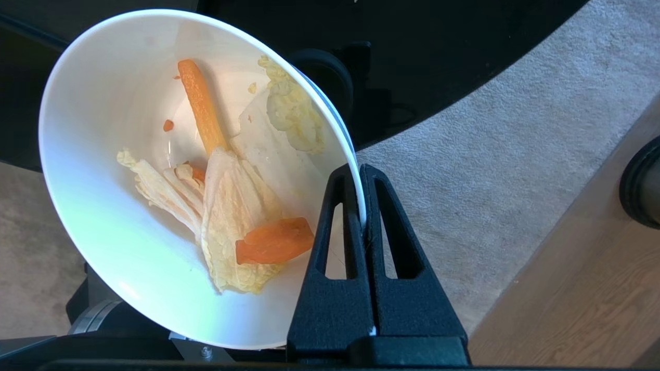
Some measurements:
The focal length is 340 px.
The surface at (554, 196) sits 74.2 centimeters from the camera.
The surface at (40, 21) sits 26.4 centimeters from the camera.
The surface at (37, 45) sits 27.4 centimeters from the camera.
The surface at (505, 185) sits 74.2 centimeters from the camera.
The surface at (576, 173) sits 71.9 centimeters from the camera.
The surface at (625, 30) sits 62.0 centimeters from the camera.
